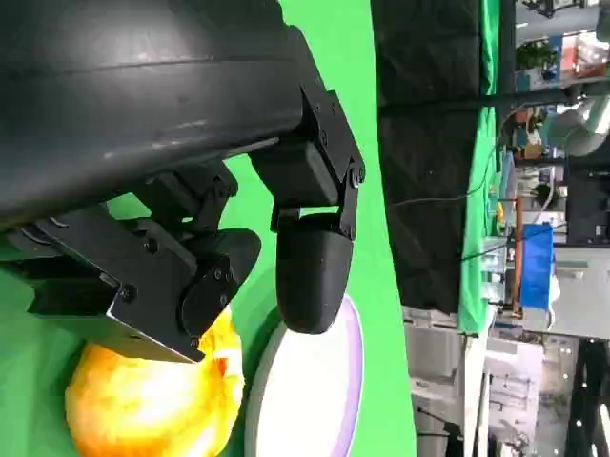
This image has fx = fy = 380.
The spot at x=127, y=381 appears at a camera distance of 0.5 ft.
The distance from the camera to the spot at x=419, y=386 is 4.5 ft.
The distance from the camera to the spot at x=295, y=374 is 1.1 ft.
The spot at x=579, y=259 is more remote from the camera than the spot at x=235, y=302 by 4.1 ft.
